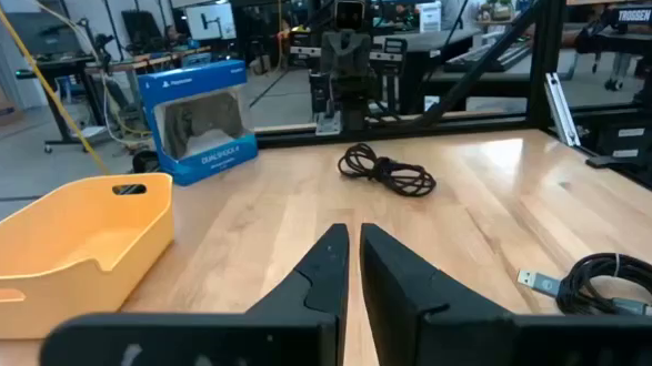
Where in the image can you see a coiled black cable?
[611,283]

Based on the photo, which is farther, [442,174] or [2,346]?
[442,174]

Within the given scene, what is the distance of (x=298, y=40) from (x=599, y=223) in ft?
1.516

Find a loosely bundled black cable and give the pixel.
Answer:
(387, 169)

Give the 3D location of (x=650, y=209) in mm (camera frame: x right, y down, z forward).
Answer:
(374, 30, 418)

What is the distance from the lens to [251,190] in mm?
570

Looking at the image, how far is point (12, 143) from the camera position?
4.376 m

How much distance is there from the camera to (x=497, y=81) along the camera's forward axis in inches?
35.93

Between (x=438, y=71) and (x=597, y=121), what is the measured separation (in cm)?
41.1

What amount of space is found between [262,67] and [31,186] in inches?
155.97

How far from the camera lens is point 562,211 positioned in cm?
43.3

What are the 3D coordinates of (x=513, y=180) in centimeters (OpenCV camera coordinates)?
(26.9, -0.4, 51.9)

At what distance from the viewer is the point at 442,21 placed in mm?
1744

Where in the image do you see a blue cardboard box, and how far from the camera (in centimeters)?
[200,122], 62.3 centimeters

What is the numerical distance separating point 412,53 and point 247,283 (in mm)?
839

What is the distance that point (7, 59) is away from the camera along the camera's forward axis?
4.962 metres

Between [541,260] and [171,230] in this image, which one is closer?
[541,260]

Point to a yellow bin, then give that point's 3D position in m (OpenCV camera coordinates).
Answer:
(61, 250), at (-0.310, 0.079, 0.412)

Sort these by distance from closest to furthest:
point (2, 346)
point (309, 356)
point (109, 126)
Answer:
point (309, 356), point (2, 346), point (109, 126)

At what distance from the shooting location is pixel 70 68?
351.7cm

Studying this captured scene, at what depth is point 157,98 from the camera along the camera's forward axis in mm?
548
